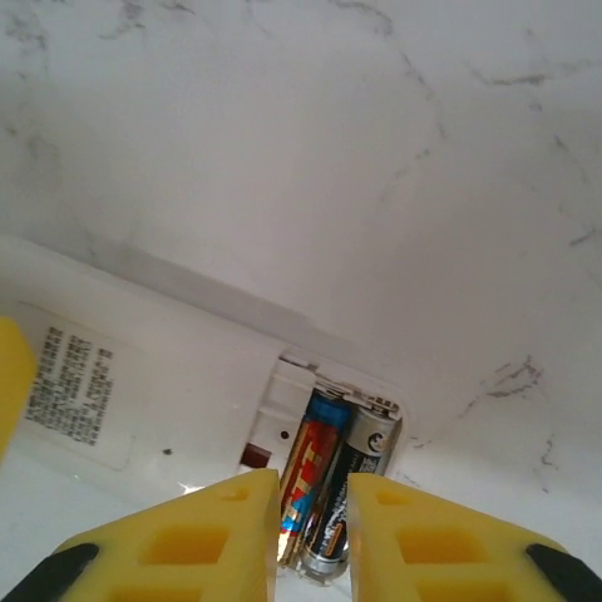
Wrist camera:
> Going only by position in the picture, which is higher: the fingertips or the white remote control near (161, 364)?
the white remote control near (161, 364)
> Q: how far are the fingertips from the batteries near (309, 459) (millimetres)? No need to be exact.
23
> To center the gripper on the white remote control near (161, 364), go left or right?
left
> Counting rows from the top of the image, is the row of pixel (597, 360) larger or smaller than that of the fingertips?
smaller
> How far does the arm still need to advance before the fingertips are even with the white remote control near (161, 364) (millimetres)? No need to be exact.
32
